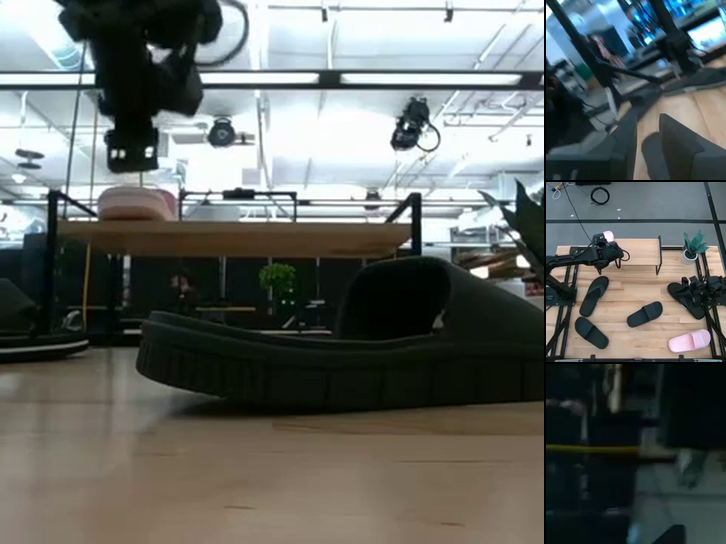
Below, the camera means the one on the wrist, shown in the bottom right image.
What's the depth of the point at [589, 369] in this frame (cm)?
268.9 cm
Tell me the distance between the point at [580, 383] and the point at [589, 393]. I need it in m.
0.108 m
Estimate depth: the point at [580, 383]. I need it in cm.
281.2 cm
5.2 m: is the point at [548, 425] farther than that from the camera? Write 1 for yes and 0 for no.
0
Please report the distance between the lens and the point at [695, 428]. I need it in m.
2.120 m
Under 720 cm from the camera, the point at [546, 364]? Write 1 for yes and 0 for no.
1
